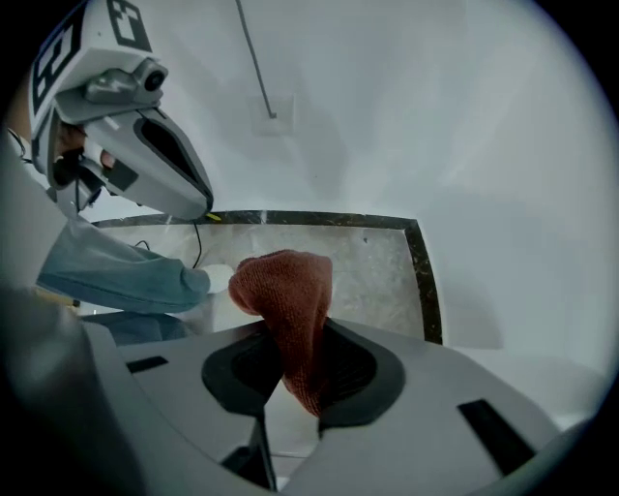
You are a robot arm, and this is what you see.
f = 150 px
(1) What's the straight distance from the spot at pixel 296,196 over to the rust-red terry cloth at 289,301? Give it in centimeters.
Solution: 44.3 centimeters
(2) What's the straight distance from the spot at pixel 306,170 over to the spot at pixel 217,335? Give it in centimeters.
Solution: 41.5 centimeters
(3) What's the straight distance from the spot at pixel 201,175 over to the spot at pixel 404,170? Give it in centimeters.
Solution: 50.6 centimeters
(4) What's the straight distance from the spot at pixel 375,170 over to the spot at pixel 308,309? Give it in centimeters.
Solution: 44.6 centimeters
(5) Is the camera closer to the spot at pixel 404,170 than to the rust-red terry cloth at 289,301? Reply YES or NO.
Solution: NO
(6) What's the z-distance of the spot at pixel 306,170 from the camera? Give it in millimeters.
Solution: 384 millimeters
